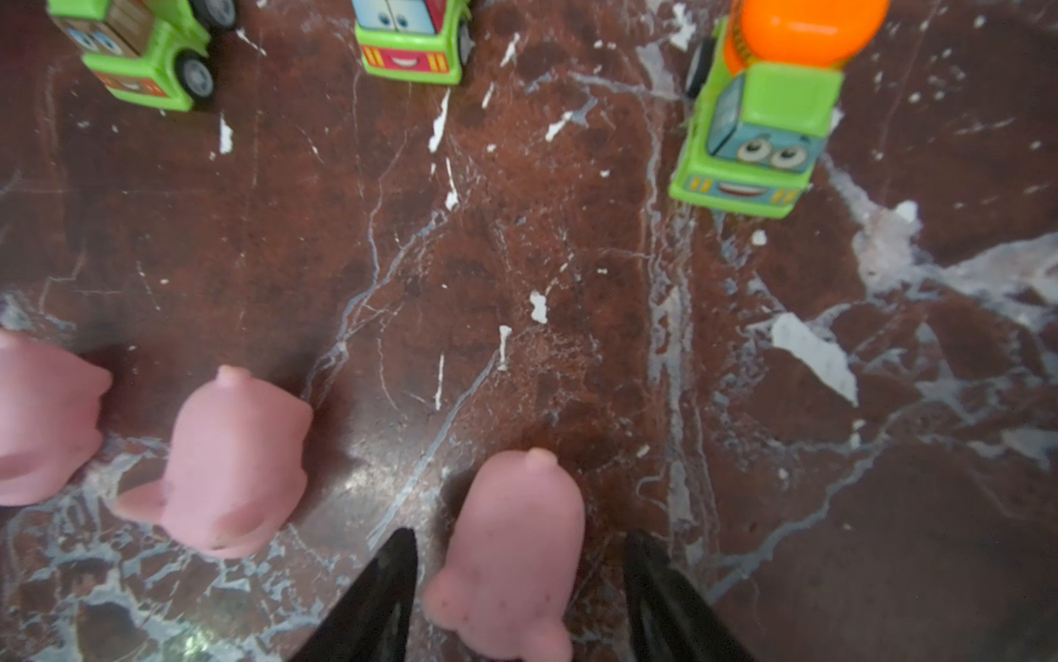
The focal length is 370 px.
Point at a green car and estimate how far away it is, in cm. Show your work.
Position in the image: (758, 132)
Edges: (694, 107), (825, 140)
Size in the image = sqrt((825 - 694)^2 + (140 - 107)^2) = 135 px
Real size: about 2.8 cm
Distance from the camera = focal length * real size / size in the image = 370 * 2.8 / 135 = 7.7 cm
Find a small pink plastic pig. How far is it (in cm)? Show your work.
Position in the image: (497, 594)
Edges: (449, 547), (577, 559)
Size in the image = sqrt((577 - 449)^2 + (559 - 547)^2) = 129 px
Real size: about 3.0 cm
Distance from the camera = focal length * real size / size in the image = 370 * 3.0 / 129 = 8.6 cm
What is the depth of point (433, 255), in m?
0.113
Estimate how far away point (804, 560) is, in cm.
9.7
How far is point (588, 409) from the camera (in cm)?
10.5
